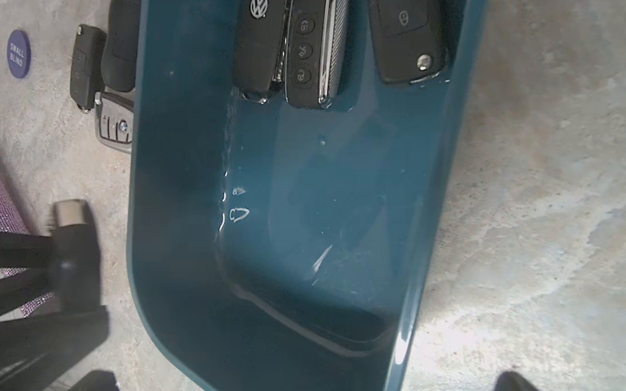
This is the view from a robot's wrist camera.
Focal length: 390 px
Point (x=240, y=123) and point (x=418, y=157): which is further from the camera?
point (x=240, y=123)
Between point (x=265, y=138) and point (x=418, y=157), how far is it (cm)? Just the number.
9.6
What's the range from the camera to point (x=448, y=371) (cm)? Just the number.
20.6
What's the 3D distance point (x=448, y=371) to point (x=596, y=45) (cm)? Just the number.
15.5
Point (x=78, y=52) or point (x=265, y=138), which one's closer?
point (x=265, y=138)
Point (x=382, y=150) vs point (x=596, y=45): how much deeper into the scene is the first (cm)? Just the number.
4.9
